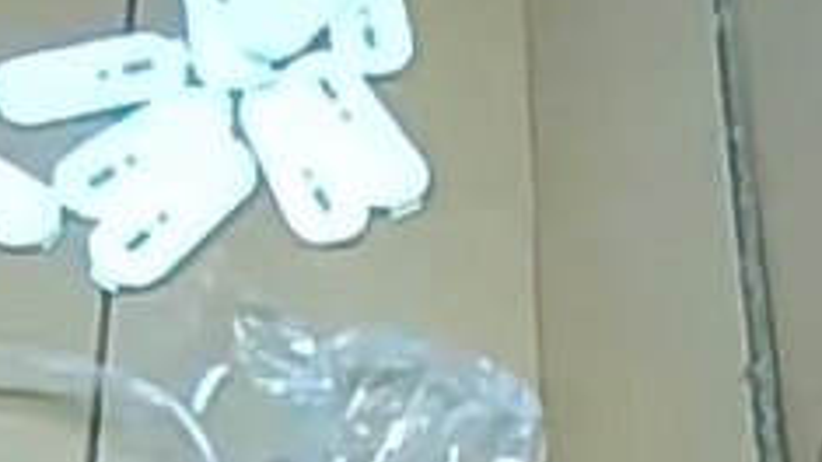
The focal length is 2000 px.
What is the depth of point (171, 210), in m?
0.461
